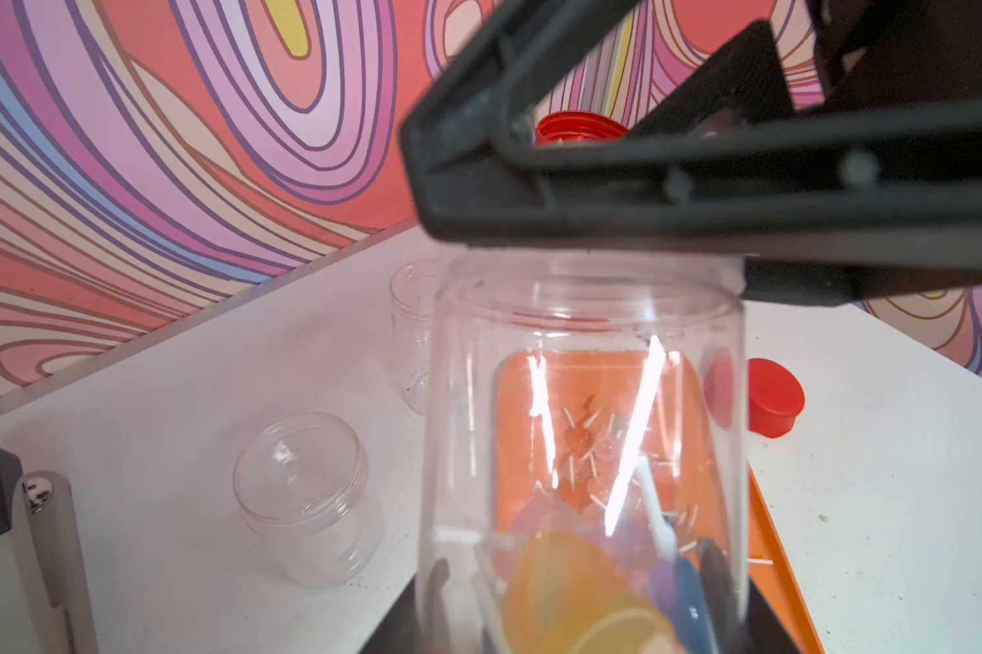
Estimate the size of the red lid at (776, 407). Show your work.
True size: about 6.8 cm
Edges: (776, 363), (776, 436)
Apparent size = 436 - 363 = 73 px
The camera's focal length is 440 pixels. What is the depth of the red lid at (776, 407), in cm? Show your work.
Depth = focal length * true size / apparent size = 440 * 6.8 / 73 = 41.0 cm
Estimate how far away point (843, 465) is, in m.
0.409
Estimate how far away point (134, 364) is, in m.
0.371
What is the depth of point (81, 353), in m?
0.380
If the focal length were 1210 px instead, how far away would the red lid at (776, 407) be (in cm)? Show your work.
Depth = focal length * true size / apparent size = 1210 * 6.8 / 73 = 112.7 cm
